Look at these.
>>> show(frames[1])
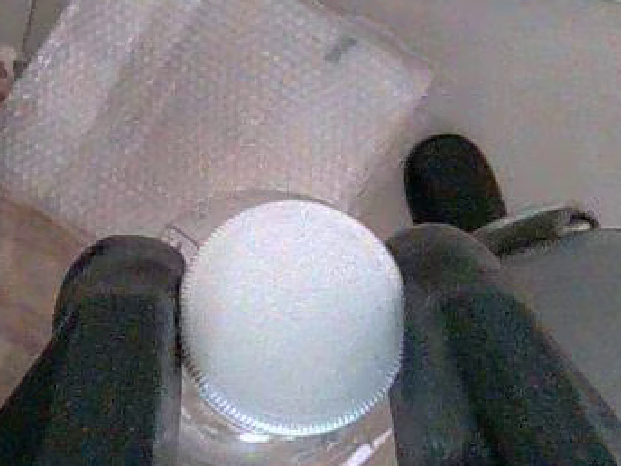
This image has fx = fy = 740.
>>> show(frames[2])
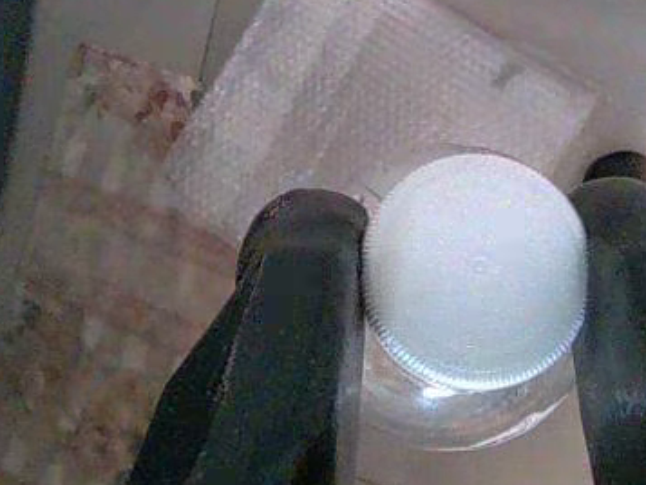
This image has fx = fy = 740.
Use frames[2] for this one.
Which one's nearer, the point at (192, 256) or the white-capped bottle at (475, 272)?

The white-capped bottle at (475, 272), I think.

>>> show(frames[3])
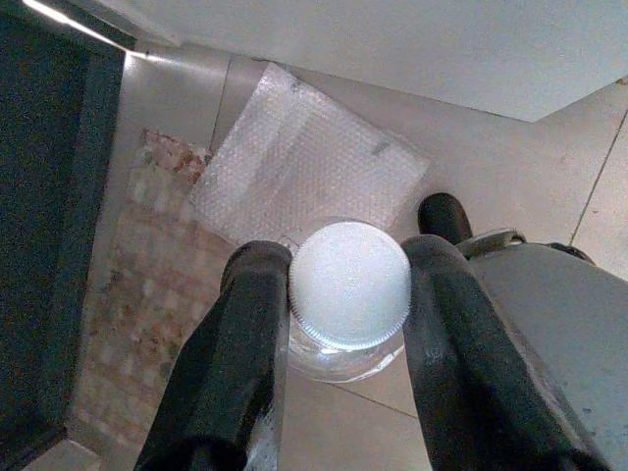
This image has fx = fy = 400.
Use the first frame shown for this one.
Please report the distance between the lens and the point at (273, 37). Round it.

About 24 inches.

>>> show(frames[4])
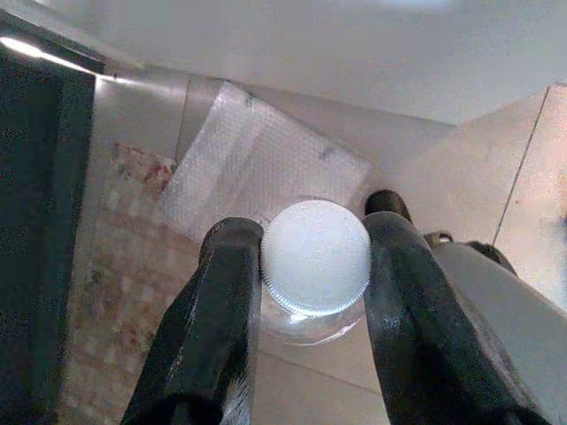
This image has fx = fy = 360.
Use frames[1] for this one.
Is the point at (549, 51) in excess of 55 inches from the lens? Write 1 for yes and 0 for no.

0

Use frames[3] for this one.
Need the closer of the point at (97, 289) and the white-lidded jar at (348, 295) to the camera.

The white-lidded jar at (348, 295) is nearer.

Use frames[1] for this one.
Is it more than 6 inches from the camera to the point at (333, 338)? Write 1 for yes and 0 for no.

0

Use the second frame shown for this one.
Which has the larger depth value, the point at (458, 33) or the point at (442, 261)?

The more distant is the point at (458, 33).

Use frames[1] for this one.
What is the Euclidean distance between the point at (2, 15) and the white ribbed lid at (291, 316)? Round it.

roughly 26 inches

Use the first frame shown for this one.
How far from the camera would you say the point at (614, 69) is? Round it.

Roughly 24 inches.

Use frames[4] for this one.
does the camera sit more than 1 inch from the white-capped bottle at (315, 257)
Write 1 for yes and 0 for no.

1

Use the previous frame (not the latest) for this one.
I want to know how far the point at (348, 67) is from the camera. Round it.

Its depth is about 22 inches.

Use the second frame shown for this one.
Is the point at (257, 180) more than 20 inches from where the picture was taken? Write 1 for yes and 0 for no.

1

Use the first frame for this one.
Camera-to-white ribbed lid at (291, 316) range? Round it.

The depth is 3 inches.

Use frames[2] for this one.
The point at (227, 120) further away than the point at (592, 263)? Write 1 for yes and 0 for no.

1

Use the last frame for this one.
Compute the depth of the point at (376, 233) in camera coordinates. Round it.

3 inches, roughly.

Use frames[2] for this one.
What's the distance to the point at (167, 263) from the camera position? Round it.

It's 30 inches away.

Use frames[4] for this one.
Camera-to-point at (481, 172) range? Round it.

Close to 23 inches.

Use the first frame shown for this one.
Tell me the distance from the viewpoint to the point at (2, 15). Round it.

Looks like 26 inches.

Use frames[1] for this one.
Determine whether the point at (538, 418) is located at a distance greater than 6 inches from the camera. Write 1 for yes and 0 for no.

0

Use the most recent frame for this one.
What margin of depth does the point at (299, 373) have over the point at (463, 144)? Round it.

I'd say 4 inches.

